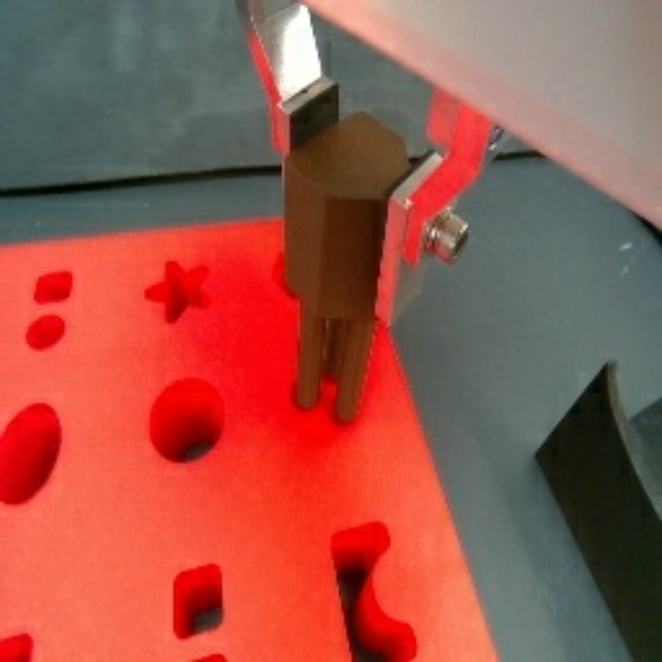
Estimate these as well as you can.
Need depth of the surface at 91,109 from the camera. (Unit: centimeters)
Close to 33.4 cm.
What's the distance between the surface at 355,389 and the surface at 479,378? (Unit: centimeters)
~14.6 cm
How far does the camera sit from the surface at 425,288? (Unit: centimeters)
The surface at 425,288 sits about 32.7 cm away.
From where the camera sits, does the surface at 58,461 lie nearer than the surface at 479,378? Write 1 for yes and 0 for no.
1
